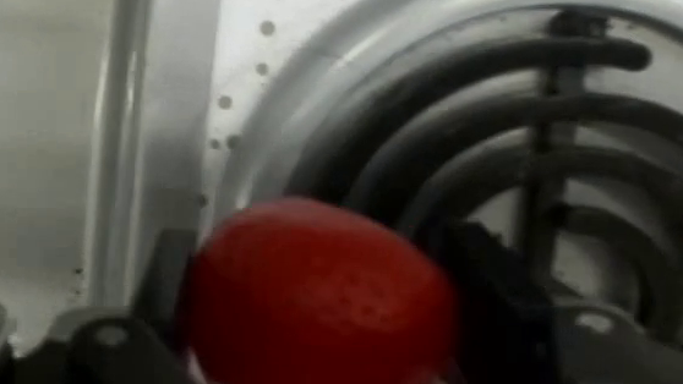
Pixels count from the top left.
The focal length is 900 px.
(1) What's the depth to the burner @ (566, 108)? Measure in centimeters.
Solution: 19.2
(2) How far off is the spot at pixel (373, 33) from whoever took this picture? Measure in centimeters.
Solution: 18.8
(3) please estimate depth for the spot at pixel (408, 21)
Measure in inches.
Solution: 7.4
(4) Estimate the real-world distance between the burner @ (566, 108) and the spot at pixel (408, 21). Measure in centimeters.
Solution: 3.6
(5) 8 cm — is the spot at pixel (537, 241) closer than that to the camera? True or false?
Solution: false
